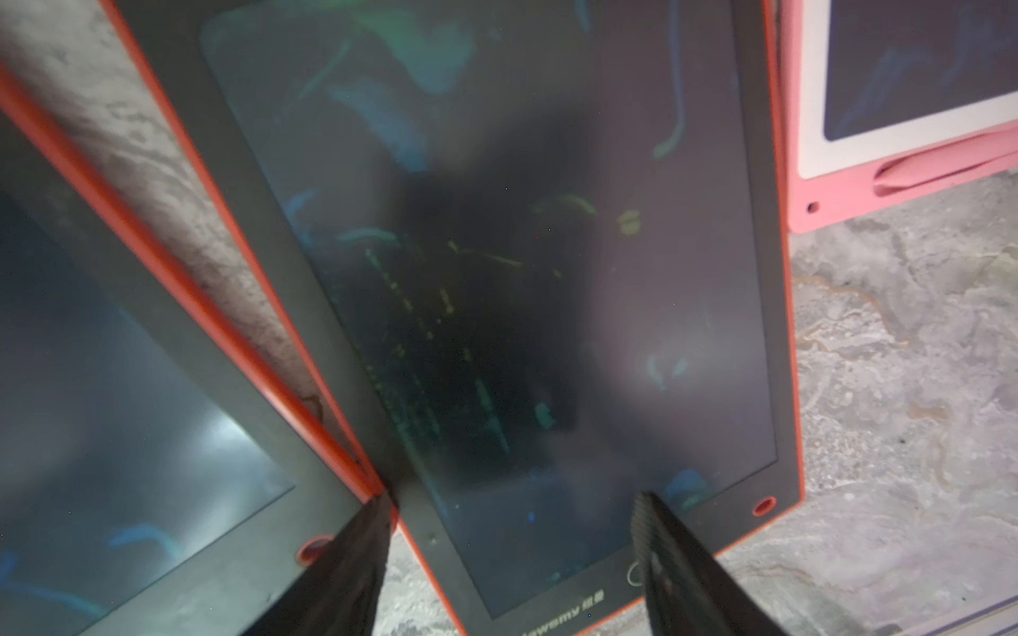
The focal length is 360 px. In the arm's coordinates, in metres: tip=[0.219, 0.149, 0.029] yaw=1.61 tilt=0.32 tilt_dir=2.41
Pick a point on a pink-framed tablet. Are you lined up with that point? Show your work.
Pink-framed tablet: at (899, 76)
Where the gripper would land: (499, 473)
Offset right in the image ≈ 0.123 m
Offset up in the image ≈ 0.112 m
Image right, in the arm's axes = (cos(yaw), sin(yaw)) = (cos(1.61), sin(1.61)) = (-0.039, 0.999)
Image up, in the arm's axes = (-sin(yaw), cos(yaw)) = (-0.999, -0.039)
Move = offset right × image right + offset up × image up = 0.123 × (-0.039, 0.999) + 0.112 × (-0.999, -0.039) = (-0.117, 0.119) m
Goal = tip + move = (0.219, 0.149) + (-0.117, 0.119) = (0.102, 0.268) m
Distance to move = √((-0.117)² + 0.119²) = 0.167 m
Lined up (within 0.02 m)? 0.167 ≥ 0.02, so no
